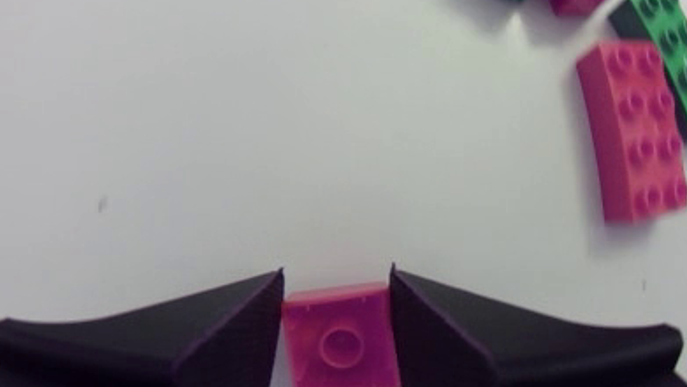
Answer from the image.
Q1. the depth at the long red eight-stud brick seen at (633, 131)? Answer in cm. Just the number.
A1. 10.9

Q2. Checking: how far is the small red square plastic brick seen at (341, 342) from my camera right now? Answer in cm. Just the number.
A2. 11.0

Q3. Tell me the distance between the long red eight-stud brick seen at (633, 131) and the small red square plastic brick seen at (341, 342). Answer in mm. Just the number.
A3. 117

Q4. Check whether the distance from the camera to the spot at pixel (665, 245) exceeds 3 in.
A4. yes

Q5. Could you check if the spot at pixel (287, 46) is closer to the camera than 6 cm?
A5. no

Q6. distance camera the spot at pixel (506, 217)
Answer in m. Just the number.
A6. 0.129

